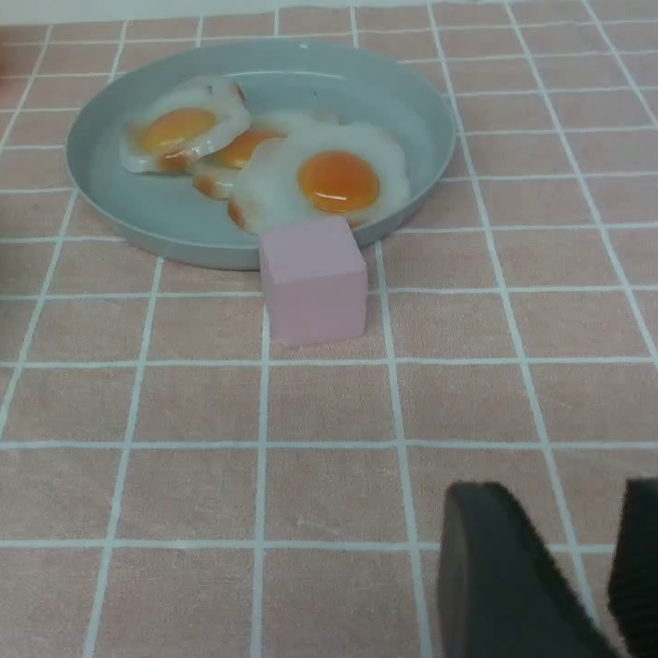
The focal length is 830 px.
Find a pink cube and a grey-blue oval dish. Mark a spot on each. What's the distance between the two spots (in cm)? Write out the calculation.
Pink cube: pixel (313, 279), depth: about 29.9 cm
Grey-blue oval dish: pixel (417, 100), depth: about 42.5 cm
Difference across the image: about 12.0 cm
Depth difference = 42.5 - 29.9 = 12.6 cm
Distance = sqrt(difference across the image^2 + depth difference^2) = sqrt(12.0^2 + 12.6^2) = 17.4 cm
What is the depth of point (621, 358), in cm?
30.5
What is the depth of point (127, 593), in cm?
25.2
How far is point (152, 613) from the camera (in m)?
0.247
